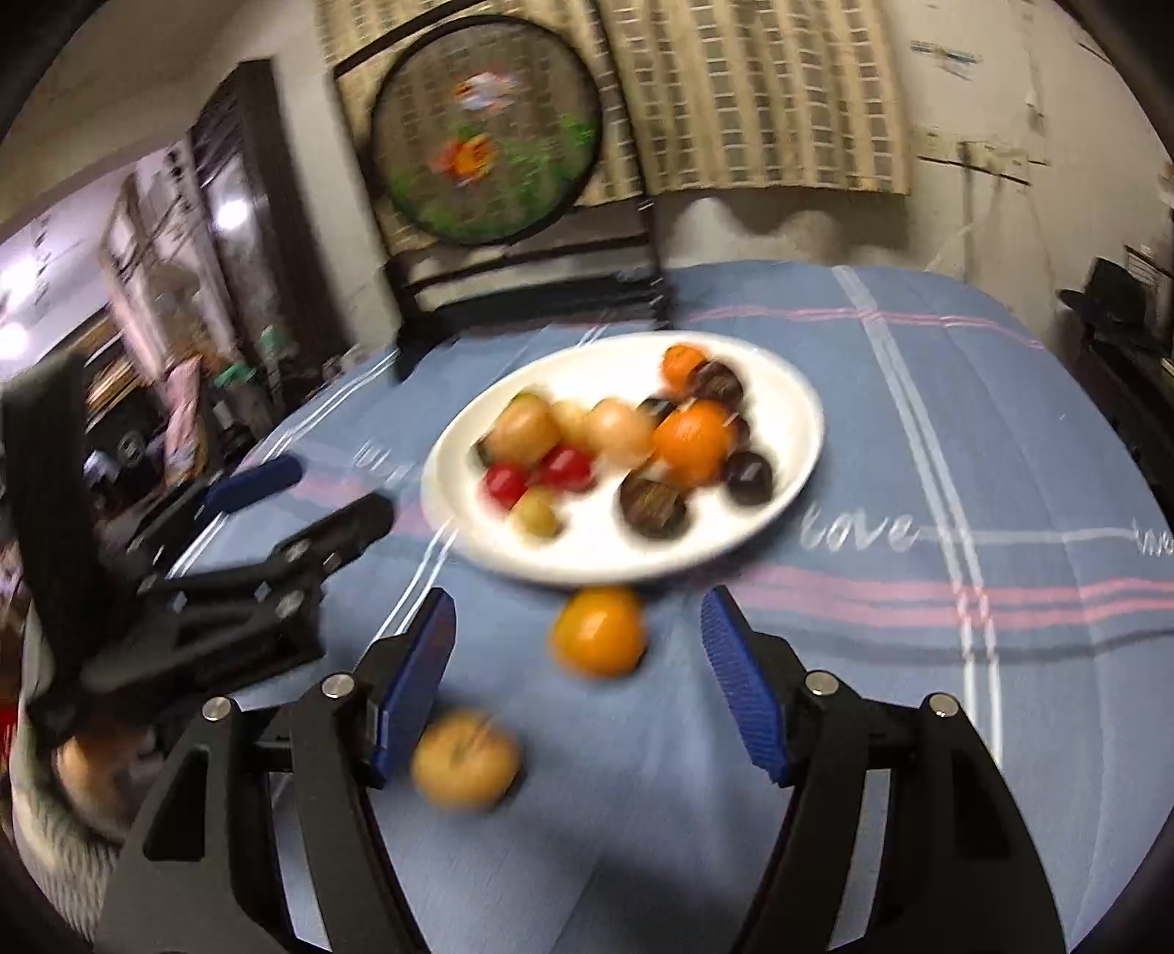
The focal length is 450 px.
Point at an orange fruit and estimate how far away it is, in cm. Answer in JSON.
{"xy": [596, 637], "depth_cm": 17.6}
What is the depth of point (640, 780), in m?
0.144
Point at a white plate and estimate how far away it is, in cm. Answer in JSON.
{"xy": [596, 551], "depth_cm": 23.9}
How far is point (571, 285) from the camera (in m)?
0.484
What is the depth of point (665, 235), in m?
0.989
